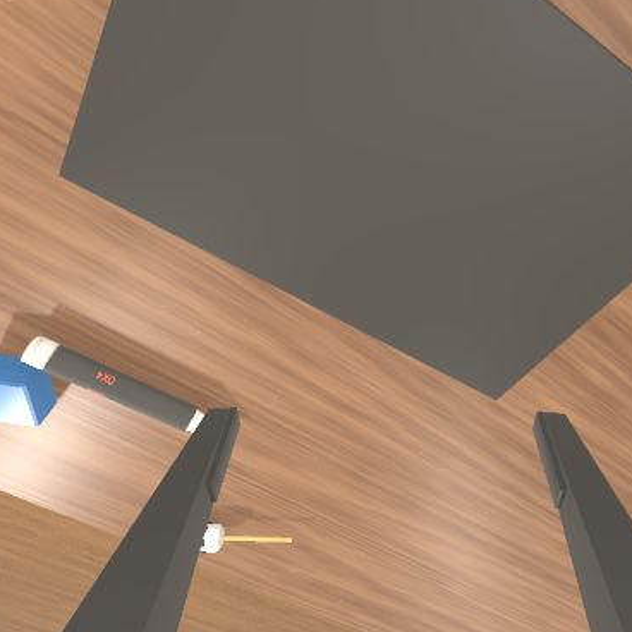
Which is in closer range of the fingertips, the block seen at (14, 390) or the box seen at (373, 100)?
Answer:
the box
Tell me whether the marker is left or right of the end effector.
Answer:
left
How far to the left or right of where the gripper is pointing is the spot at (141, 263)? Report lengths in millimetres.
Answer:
left by 135 millimeters
